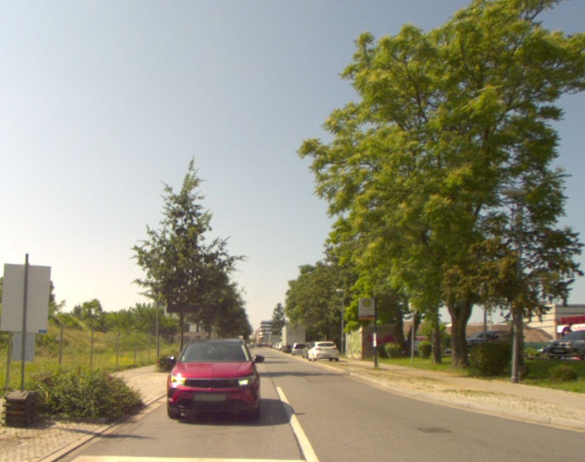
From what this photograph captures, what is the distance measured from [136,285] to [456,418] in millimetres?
16979

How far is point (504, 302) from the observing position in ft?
56.6

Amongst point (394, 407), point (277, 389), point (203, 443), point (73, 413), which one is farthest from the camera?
point (277, 389)

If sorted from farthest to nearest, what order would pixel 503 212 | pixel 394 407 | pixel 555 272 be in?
pixel 503 212, pixel 555 272, pixel 394 407

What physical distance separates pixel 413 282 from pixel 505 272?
7670 millimetres

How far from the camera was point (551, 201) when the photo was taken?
18936mm

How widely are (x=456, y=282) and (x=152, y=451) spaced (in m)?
14.2

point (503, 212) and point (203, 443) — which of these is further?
point (503, 212)

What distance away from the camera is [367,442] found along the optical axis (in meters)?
7.67

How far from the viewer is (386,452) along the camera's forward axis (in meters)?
7.01

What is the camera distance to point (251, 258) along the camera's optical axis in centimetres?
2371

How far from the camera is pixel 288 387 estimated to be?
16495mm

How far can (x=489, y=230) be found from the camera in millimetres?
22180

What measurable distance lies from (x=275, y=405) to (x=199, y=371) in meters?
3.28

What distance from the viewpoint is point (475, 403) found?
12087 mm

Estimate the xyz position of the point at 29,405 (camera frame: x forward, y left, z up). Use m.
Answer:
(7.29, 4.47, -2.87)

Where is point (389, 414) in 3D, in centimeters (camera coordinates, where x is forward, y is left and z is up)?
(1061, -203, -388)

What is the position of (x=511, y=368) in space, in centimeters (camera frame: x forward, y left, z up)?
(1916, -755, -501)

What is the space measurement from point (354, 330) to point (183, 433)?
30.2 m

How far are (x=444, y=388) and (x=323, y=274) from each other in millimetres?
41726

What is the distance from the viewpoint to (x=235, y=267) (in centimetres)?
2639

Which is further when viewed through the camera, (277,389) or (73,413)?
(277,389)

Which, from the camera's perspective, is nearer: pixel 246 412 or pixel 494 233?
pixel 246 412
